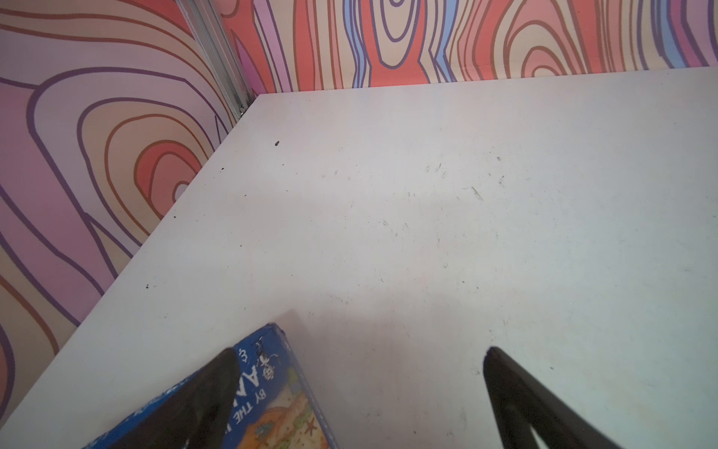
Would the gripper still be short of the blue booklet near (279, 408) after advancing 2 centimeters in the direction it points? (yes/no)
no
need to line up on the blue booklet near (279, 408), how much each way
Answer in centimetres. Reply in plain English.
The offset is 3.9 centimeters left and 4.2 centimeters down.
